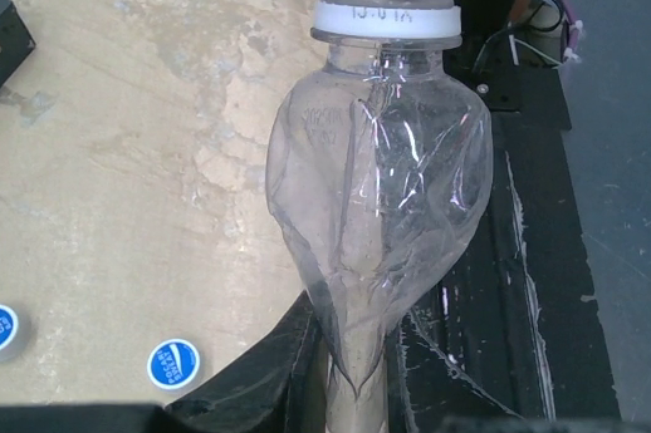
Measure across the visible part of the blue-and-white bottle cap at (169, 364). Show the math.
True size ≈ 2.9 cm
Opposite edges: (147, 364), (200, 364)
Apparent size = 200 - 147 = 53 px
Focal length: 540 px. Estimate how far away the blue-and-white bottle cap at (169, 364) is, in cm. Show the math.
Distance from the camera = focal length × true size / apparent size = 540 × 2.9 / 53 = 29.5 cm
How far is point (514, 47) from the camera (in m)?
0.479
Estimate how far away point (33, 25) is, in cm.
41.4
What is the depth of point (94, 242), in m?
0.347
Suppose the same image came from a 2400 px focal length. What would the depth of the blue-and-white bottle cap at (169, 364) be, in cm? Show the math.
Distance from the camera = focal length × true size / apparent size = 2400 × 2.9 / 53 = 131.3 cm
